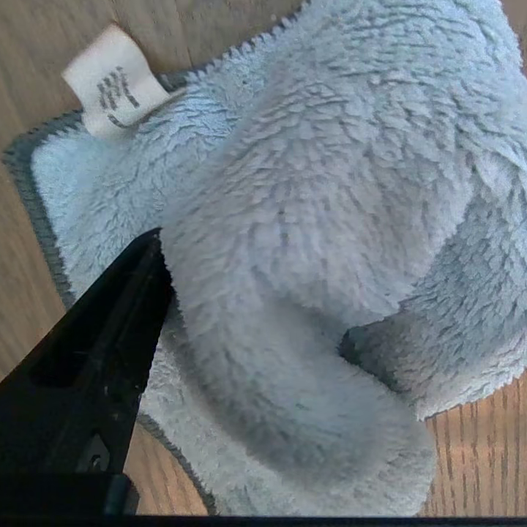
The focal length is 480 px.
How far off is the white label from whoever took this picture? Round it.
4 inches
